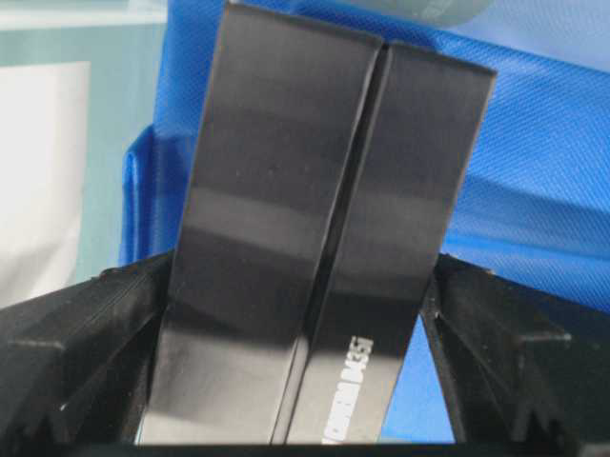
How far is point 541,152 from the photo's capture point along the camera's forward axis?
0.200 m

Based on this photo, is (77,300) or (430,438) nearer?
(77,300)

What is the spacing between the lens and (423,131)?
11.6 centimetres

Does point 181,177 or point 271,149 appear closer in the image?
point 271,149

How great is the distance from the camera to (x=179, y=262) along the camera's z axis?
12.6 cm

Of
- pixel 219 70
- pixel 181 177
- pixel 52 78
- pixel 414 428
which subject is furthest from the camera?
pixel 414 428

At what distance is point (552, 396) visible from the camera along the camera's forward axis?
0.086m

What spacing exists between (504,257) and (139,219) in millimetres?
123

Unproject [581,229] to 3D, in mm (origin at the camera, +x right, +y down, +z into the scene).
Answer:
(93, -2, 207)

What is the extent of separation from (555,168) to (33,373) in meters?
0.171

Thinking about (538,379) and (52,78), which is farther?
(52,78)

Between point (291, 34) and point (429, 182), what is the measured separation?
38mm

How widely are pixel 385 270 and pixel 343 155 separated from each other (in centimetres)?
2.5

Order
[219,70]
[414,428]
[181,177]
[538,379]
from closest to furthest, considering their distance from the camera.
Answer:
[538,379], [219,70], [181,177], [414,428]

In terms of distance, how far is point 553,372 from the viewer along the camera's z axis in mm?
85

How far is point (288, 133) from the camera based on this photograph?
117mm

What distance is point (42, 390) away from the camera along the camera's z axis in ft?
0.285

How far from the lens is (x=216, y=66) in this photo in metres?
0.114

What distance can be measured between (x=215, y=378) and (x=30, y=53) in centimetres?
8.2

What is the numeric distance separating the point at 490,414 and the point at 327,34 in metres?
0.077

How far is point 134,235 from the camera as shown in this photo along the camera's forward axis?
0.660 feet

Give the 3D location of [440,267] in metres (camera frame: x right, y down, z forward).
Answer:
(0.030, 0.006, 0.133)

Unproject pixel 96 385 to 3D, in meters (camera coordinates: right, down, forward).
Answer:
(-0.040, 0.029, 0.122)
